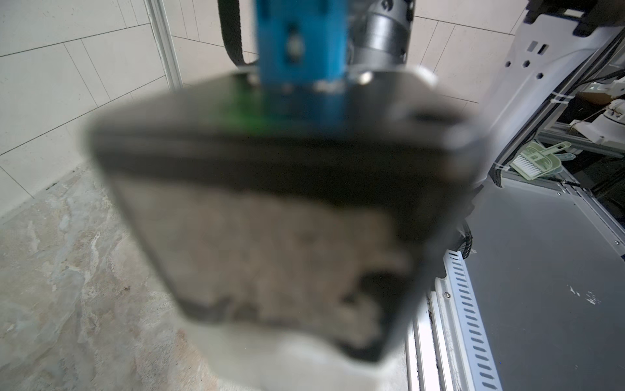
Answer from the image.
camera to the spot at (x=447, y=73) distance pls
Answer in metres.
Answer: Approx. 0.548 metres
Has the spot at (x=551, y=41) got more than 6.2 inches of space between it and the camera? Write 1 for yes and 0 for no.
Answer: 1
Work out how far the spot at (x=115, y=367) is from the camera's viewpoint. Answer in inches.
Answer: Approx. 10.9 inches
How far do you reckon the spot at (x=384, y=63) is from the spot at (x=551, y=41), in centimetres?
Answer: Approx. 27.8 centimetres
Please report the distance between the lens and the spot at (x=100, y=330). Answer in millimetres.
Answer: Approx. 299 millimetres
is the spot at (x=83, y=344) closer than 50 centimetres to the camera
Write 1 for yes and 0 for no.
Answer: 1
